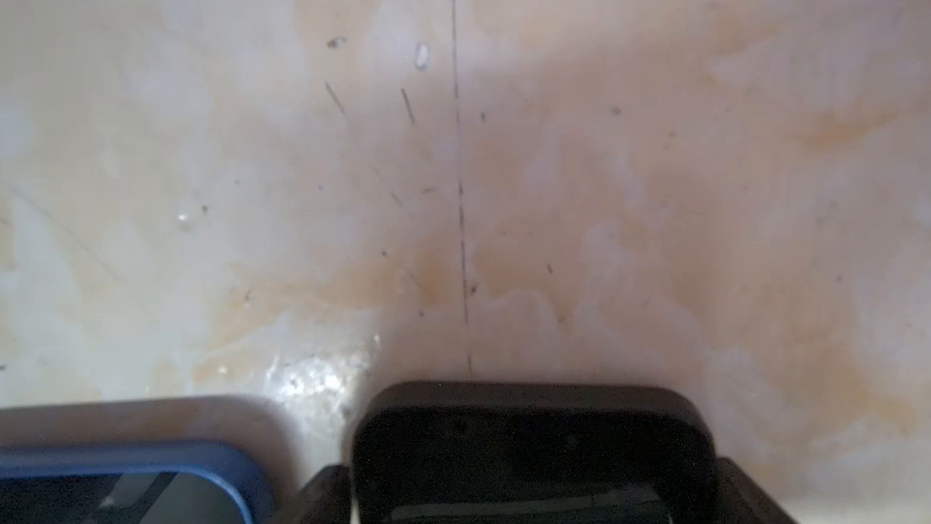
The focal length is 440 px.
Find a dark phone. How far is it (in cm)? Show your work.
Location: (533, 496)
Endpoints: (359, 516), (710, 516)
Size in the image = 710 - 359 = 351 px
Physical size ≈ 7.1 cm
Distance from the camera = focal length * physical size / size in the image = 440 * 7.1 / 351 = 8.9 cm
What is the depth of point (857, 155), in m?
0.083
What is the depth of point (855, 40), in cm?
7.8
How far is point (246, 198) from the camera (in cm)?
8.3
